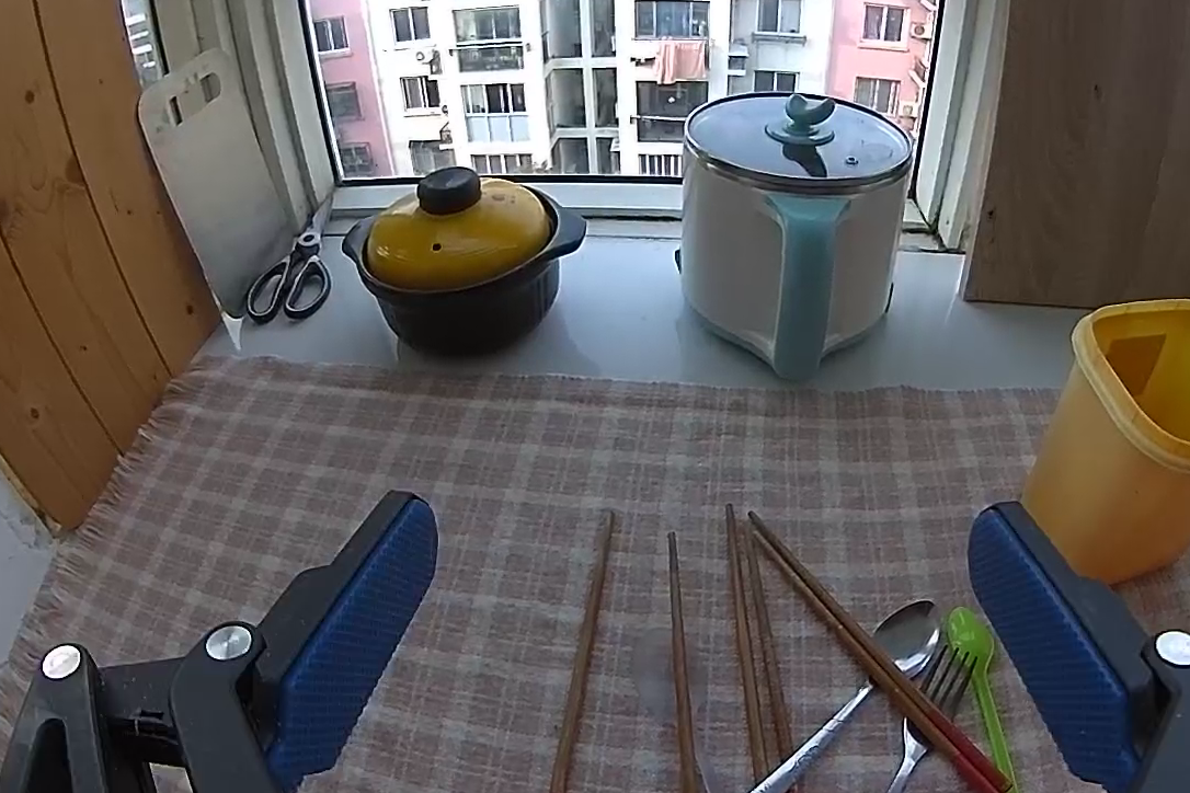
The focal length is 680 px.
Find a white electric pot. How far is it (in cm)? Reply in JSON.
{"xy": [793, 188], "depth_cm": 41.4}
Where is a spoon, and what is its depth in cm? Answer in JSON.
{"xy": [910, 634], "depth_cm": 31.5}
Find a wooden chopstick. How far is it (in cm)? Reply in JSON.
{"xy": [946, 737], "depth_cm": 26.7}
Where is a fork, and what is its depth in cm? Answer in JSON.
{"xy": [946, 678], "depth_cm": 29.7}
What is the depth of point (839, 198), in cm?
41.4
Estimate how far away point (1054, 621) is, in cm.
7.8
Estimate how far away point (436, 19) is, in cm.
57.8
